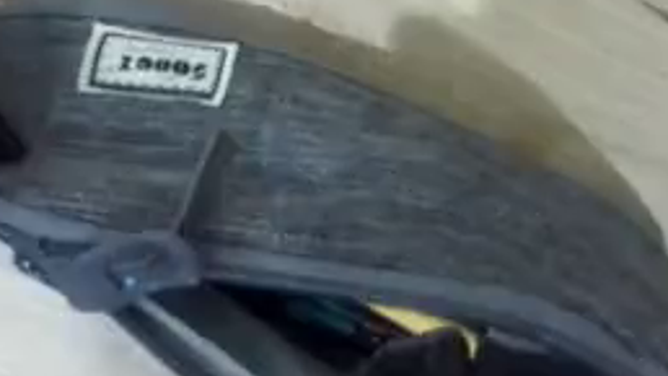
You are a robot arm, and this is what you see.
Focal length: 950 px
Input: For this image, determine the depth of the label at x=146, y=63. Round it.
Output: Around 24 cm
